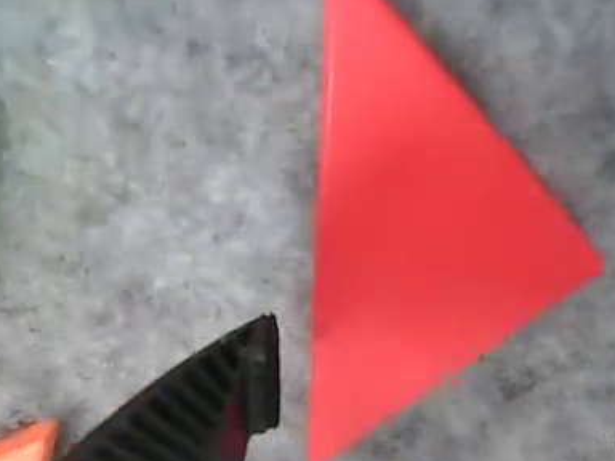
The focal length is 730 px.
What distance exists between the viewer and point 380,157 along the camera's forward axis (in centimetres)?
11.8

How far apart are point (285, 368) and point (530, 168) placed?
0.194 feet

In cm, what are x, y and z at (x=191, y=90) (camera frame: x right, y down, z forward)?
(-1.9, -2.3, 11.7)

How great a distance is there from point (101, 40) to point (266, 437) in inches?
3.27

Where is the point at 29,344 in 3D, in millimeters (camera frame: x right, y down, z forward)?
(-53, 22, 141)

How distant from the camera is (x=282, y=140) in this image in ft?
0.40

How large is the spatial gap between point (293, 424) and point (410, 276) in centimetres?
4.2

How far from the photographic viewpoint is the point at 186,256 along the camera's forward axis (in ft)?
0.43

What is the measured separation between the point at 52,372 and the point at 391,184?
0.08 m

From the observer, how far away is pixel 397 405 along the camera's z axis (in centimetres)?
13.8

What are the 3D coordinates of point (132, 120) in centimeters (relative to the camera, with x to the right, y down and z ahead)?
(-2.9, -1.8, 12.0)

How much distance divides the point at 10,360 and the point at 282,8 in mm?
86

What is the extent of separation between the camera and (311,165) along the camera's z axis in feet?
0.40

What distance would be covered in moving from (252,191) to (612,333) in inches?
2.78

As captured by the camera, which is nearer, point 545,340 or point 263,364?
point 263,364

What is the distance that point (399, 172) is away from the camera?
119 mm

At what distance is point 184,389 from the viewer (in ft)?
0.34

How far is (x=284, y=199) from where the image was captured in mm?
125

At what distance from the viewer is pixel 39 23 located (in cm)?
11.4

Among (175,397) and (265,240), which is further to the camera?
(265,240)

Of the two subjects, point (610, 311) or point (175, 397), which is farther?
point (610, 311)
